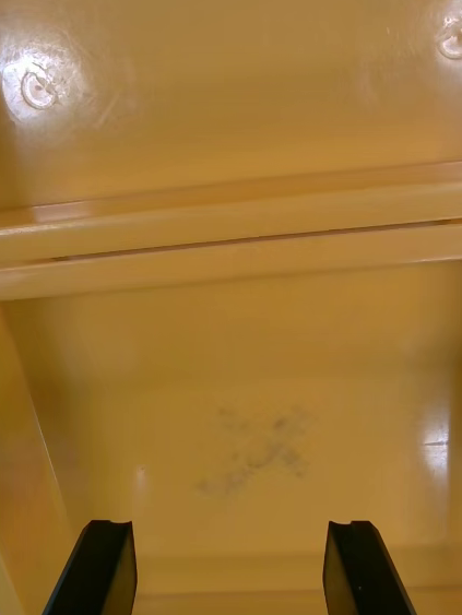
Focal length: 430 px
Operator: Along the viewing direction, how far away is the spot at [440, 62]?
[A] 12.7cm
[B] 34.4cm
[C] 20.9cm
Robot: C
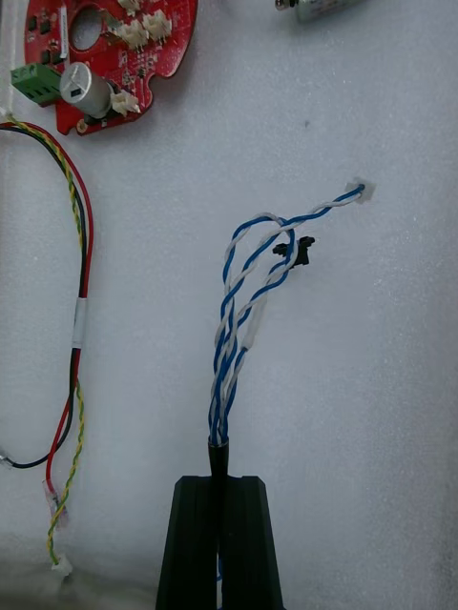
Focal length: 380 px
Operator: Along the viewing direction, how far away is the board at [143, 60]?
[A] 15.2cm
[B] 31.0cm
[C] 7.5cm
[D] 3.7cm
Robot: A
